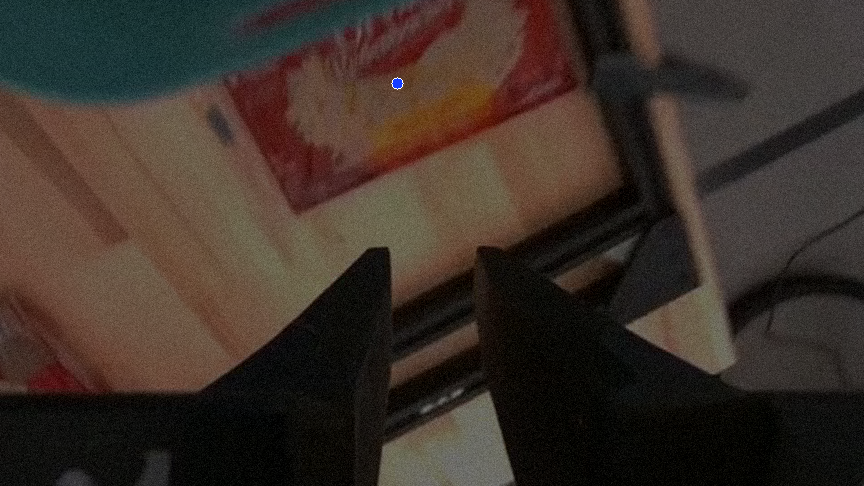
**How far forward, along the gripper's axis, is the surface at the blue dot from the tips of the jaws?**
195 mm.

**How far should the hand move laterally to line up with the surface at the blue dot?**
Left 5 mm.

